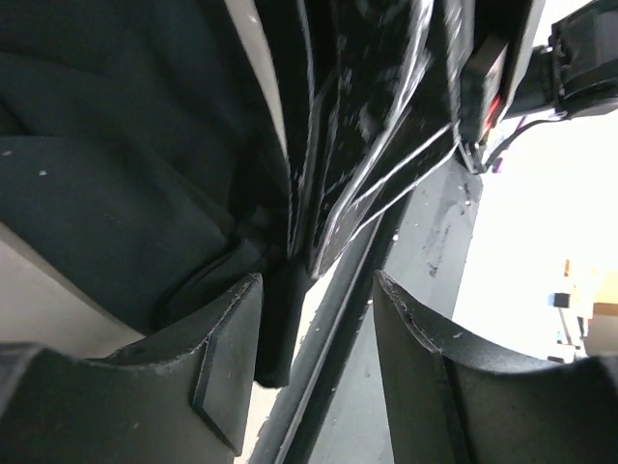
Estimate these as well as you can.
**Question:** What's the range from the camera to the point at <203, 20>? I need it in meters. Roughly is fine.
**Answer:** 0.15 meters

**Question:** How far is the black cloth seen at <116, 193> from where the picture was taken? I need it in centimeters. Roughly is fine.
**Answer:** 12 centimeters

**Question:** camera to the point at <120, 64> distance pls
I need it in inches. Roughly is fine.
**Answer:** 5 inches

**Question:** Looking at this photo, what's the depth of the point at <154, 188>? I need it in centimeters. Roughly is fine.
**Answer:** 13 centimeters

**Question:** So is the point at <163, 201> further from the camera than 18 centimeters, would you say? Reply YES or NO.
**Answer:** NO

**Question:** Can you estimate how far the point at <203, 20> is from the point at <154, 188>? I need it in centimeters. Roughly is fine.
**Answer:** 7 centimeters

